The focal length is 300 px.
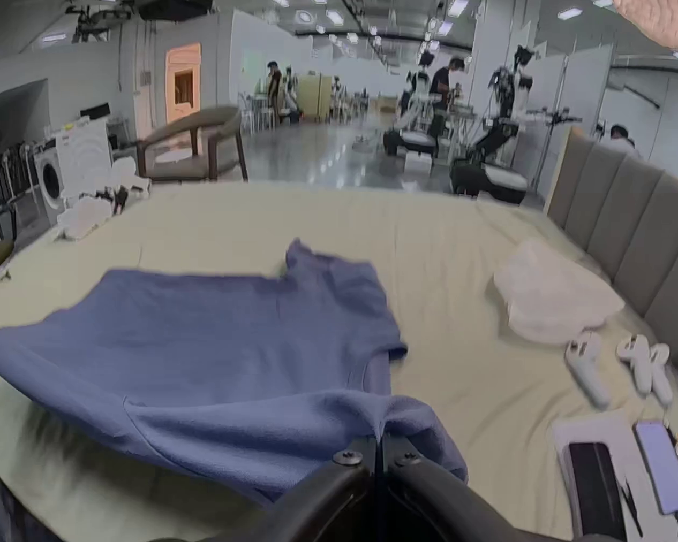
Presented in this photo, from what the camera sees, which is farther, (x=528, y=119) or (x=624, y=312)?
(x=528, y=119)

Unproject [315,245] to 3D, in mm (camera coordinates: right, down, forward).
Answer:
(-53, -57, 693)

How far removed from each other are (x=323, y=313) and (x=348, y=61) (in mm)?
7696

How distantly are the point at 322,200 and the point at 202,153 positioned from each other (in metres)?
1.443

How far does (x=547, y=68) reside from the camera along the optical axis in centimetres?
251.8

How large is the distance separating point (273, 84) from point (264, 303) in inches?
299.14

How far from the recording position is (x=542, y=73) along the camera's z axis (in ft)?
8.675

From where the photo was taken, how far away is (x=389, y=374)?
0.385 meters

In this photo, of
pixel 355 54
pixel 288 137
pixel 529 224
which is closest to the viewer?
pixel 529 224

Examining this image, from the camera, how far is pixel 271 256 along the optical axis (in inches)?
25.73

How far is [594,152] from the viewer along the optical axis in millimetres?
678

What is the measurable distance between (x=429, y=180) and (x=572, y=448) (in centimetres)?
311.4

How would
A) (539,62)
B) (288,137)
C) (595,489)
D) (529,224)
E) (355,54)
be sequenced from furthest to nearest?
(355,54) > (288,137) > (539,62) > (529,224) > (595,489)

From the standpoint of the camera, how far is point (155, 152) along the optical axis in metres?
5.059

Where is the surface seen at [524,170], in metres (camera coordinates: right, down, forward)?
(2.301, -1.368, 3.292)

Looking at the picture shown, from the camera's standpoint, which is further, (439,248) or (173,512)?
(439,248)

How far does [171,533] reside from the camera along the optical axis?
20.5 cm

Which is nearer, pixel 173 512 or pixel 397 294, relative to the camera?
pixel 173 512

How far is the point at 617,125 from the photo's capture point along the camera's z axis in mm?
2045

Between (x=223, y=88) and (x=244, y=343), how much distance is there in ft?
24.633

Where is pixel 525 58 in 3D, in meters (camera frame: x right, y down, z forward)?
(1.462, -1.887, 1.853)

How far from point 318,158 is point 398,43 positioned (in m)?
4.621

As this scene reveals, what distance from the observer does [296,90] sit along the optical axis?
6.668 m
